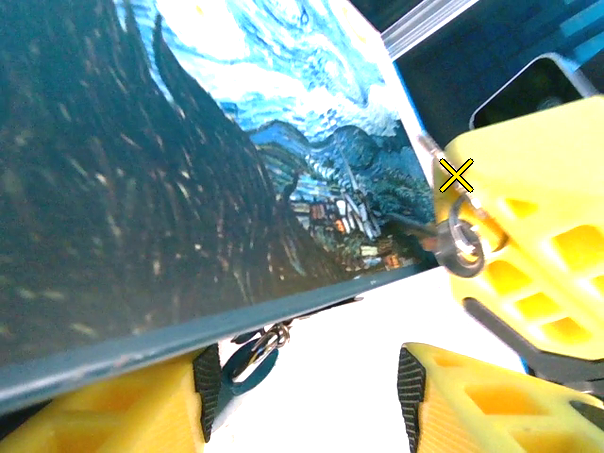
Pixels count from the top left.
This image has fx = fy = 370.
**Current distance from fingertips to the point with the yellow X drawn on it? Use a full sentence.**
Straight-line range from the fingertips to the point with the yellow X drawn on it: 57mm.

